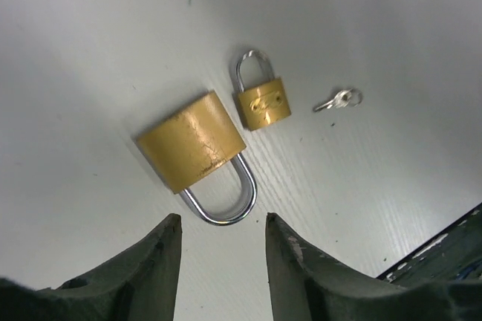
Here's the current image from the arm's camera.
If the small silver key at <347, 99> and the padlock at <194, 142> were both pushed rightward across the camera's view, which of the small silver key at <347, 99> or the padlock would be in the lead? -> the small silver key
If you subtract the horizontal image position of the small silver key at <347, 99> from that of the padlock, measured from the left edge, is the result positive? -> no
